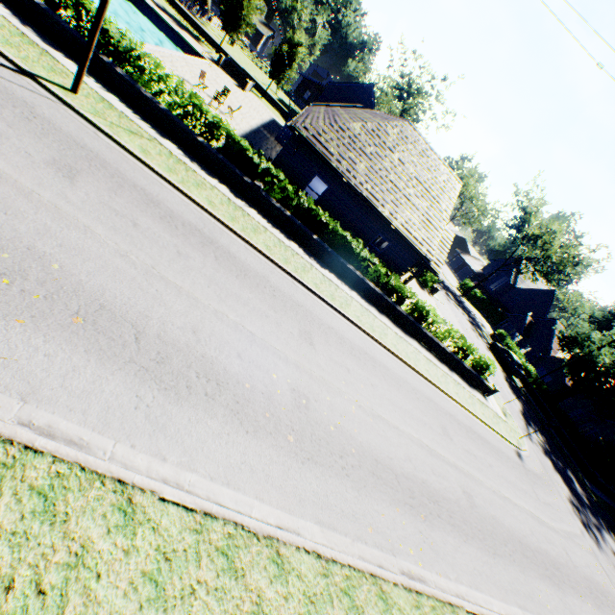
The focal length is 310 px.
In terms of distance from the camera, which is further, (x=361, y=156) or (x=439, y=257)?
(x=439, y=257)

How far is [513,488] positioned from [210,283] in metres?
16.5

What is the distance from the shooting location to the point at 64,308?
18.2ft

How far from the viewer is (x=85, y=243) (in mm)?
6730

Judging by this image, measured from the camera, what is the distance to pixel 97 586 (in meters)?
3.66

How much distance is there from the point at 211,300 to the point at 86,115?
737cm

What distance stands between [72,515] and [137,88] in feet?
47.0

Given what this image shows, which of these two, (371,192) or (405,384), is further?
(371,192)

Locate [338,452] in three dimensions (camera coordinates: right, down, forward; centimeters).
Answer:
(82, 378, 804)

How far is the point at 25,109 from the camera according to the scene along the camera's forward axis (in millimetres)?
8133

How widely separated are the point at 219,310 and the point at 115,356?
303cm

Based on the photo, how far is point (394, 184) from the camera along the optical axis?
17.9 metres

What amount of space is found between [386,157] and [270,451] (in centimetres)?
1720

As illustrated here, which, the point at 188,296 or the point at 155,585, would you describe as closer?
the point at 155,585

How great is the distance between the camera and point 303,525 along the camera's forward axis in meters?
6.08

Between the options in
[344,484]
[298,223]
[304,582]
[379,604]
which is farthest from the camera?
[298,223]

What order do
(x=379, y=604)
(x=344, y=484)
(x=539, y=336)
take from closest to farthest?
(x=379, y=604) → (x=344, y=484) → (x=539, y=336)

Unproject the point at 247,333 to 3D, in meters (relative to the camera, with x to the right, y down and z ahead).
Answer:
(-1.66, 0.73, 8.51)

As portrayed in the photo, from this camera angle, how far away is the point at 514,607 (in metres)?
8.96

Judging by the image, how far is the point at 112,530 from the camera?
4.05 meters

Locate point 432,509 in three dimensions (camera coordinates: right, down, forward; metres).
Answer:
(3.76, 6.07, 9.23)

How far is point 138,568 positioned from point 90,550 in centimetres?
65

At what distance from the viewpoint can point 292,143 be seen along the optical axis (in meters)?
15.6
